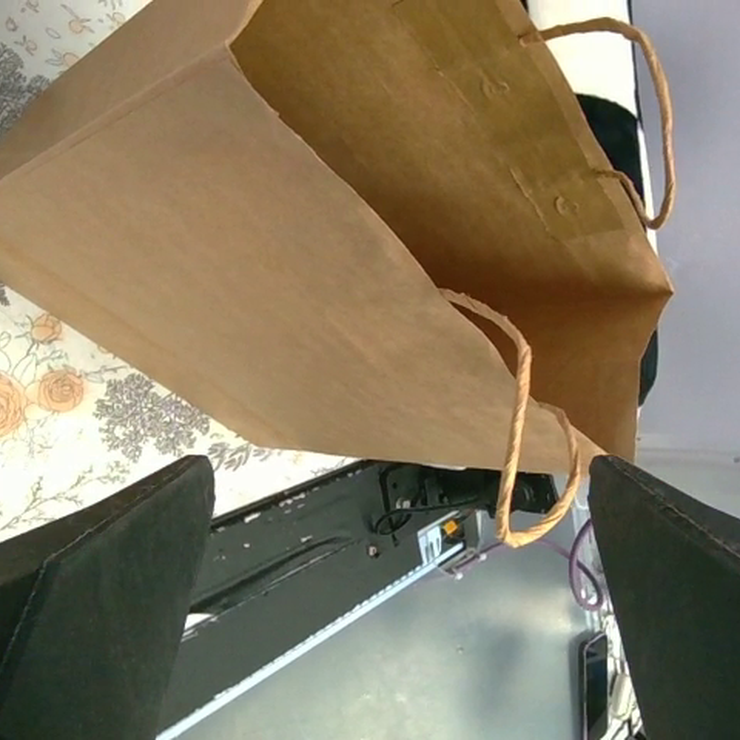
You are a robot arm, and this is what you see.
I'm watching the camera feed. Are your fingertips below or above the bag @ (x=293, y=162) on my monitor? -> below
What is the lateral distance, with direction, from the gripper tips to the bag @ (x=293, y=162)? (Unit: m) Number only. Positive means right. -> -0.032
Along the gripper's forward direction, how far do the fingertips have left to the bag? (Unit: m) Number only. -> 0.084
